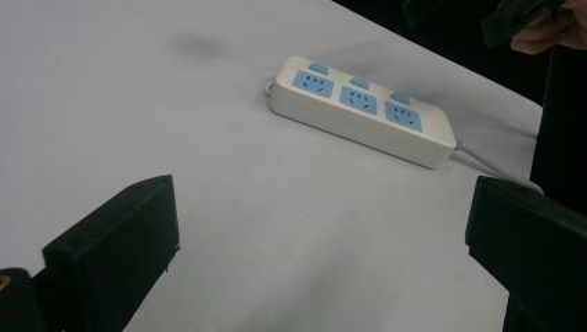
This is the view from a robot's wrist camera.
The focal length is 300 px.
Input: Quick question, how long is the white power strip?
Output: approx. 16.3 cm
